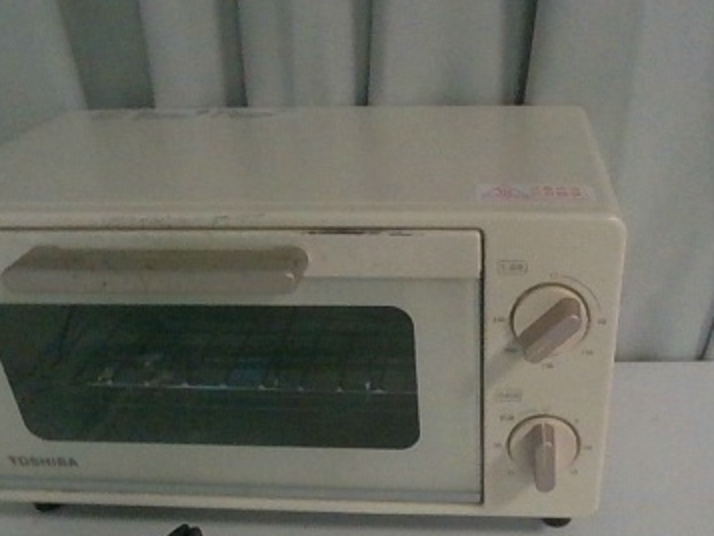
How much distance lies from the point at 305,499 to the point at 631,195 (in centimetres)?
30.5

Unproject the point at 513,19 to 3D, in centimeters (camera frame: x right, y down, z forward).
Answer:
(10.0, -15.7, 51.8)

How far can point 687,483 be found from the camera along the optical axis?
0.474 metres

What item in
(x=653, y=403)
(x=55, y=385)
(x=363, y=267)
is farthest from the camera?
(x=653, y=403)

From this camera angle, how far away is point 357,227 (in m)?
0.359

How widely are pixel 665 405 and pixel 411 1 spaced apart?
325mm

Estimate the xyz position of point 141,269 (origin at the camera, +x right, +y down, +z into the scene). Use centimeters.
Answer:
(-9.4, 0.1, 36.0)

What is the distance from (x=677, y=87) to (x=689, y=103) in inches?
0.57

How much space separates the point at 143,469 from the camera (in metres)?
0.448

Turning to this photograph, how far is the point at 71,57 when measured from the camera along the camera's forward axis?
22.36 inches

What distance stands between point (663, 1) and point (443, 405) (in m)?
0.288

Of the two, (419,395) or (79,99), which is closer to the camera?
(419,395)

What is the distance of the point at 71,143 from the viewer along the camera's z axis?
19.67 inches

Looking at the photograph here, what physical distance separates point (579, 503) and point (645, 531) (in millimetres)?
68

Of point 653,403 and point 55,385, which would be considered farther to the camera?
point 653,403

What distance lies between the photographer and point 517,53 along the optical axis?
527 millimetres

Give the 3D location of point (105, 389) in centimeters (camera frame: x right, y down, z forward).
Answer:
(-13.4, 6.5, 43.4)

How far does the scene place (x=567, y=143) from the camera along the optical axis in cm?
44.3

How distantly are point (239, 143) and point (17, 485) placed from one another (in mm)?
236

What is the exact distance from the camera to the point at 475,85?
1.755 feet

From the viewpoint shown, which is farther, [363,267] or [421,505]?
[421,505]

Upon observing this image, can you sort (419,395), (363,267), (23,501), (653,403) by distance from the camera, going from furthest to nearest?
(653,403) > (23,501) > (419,395) > (363,267)

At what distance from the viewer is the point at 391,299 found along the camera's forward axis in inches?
14.73
